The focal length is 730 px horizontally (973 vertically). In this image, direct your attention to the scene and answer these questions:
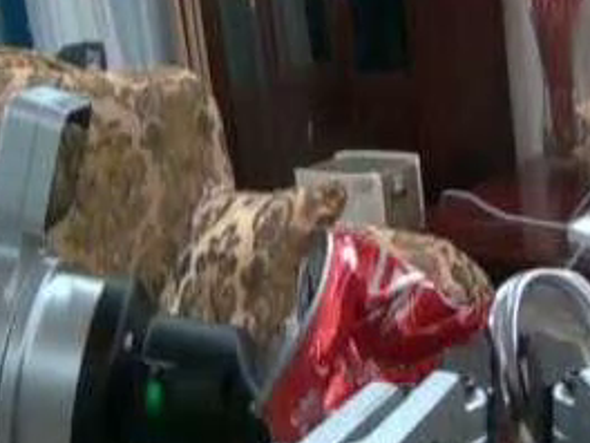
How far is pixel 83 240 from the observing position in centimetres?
158.5

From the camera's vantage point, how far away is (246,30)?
11.366 feet

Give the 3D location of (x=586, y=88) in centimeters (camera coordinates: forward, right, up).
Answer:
(244.7, 104.2, 35.3)

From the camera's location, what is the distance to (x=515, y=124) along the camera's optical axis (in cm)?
275.8

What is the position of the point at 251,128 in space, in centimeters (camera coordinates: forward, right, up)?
(357.4, -18.5, 33.6)

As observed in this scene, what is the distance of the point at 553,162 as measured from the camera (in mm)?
2363

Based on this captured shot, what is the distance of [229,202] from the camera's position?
1.591m

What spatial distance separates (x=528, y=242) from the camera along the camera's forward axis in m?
1.786

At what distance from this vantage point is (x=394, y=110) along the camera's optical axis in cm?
270.2

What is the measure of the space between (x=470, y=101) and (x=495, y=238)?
0.840 meters

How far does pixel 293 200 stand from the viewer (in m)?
1.397

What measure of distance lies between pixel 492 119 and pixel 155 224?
148.8 centimetres

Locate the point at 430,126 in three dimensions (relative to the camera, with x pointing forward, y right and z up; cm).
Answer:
(254.2, 48.3, 25.2)

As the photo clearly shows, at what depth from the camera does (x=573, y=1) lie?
89.38 inches
